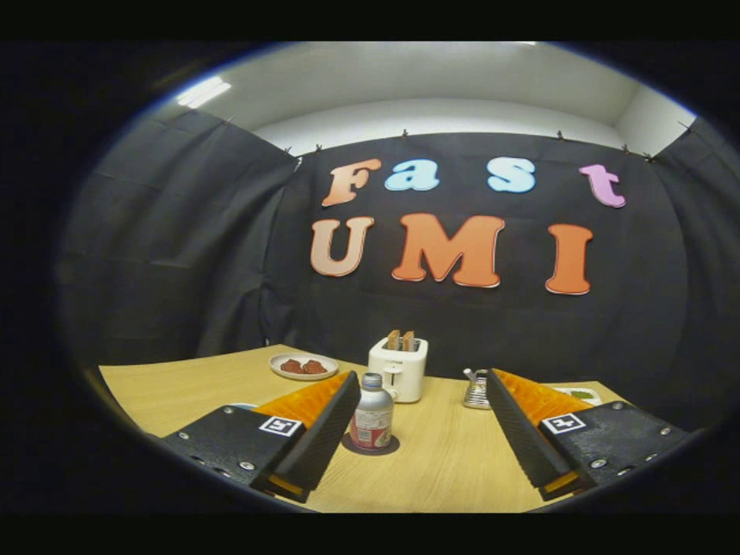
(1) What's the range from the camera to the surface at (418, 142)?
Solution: 998 millimetres
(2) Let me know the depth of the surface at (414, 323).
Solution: 910 millimetres
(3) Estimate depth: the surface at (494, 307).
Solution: 789 millimetres
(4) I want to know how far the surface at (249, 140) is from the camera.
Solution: 1007 millimetres
